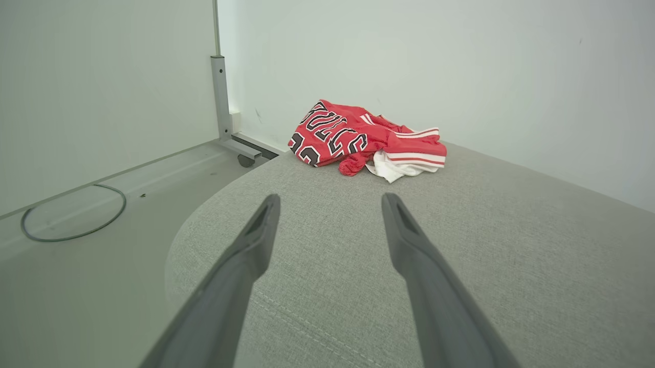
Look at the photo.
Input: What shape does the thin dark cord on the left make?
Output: A rounded loop
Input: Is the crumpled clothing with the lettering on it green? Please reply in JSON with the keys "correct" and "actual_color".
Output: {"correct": false, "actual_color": "red"}
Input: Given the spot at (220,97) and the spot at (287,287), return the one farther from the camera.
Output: spot at (220,97)
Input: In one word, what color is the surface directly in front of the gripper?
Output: Gray
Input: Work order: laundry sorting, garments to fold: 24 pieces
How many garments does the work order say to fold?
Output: 24 pieces
